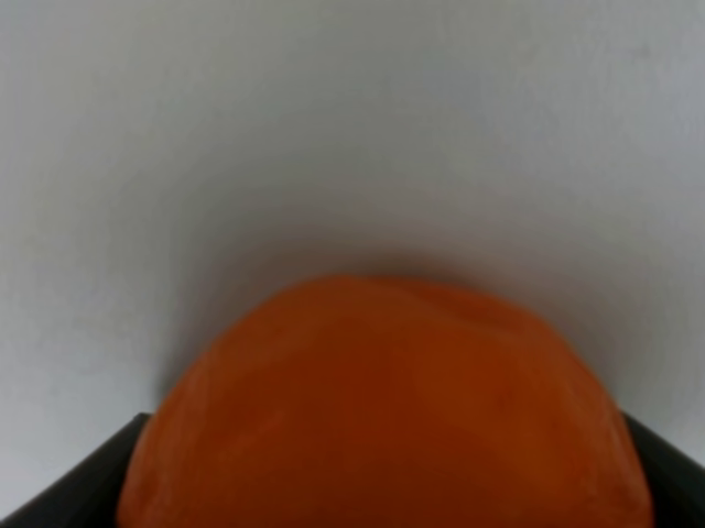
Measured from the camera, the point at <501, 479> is 2.9 inches away.
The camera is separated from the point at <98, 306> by 4.6 inches.
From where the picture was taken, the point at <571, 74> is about 3.7 inches away.
